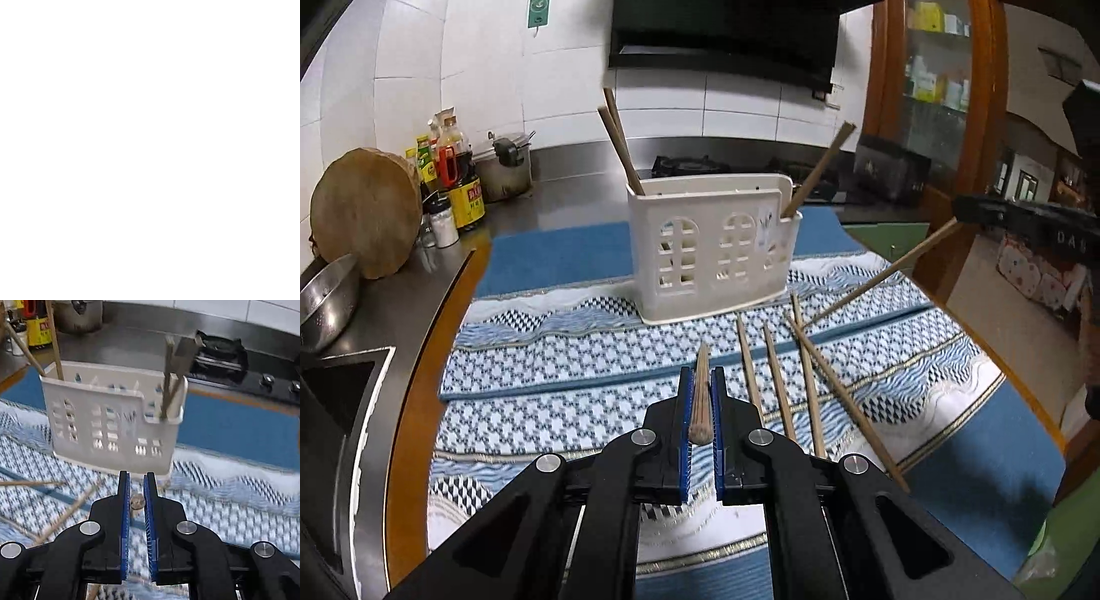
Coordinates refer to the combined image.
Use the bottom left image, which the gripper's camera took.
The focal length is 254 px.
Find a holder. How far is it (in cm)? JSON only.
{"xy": [114, 424], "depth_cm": 32.8}
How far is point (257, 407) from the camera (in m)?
0.504
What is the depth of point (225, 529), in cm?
29.4
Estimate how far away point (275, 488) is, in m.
0.352
